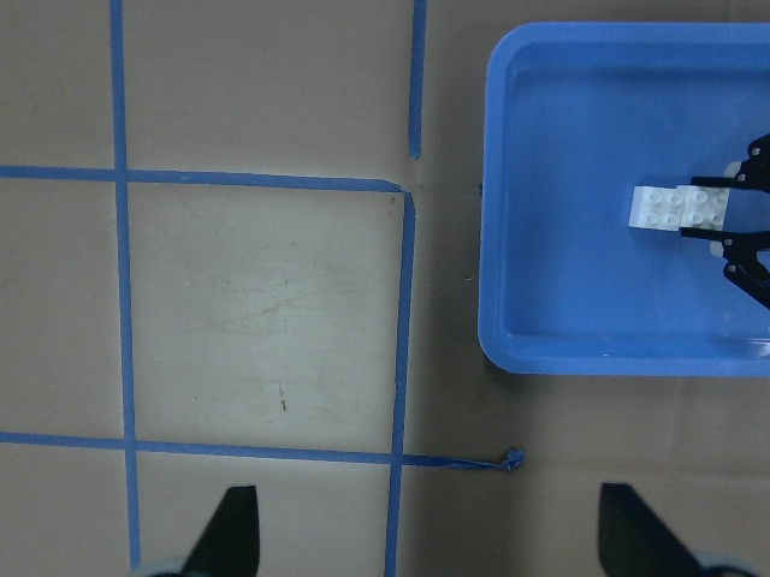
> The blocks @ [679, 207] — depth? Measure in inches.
17.0 inches
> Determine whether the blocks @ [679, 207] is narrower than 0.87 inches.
no
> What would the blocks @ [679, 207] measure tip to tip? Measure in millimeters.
71 millimeters
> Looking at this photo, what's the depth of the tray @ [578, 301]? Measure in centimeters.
46.8 centimeters
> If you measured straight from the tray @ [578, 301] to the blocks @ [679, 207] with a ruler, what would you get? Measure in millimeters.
105 millimeters
